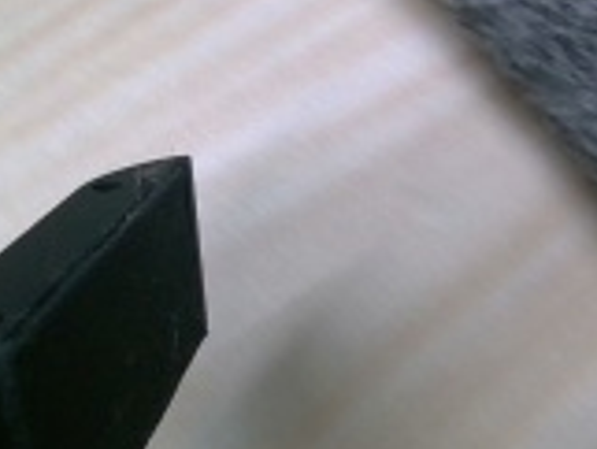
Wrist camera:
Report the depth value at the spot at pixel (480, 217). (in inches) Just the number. 4.5
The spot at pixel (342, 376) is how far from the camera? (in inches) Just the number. 4.4
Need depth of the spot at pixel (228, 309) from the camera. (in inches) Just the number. 4.7
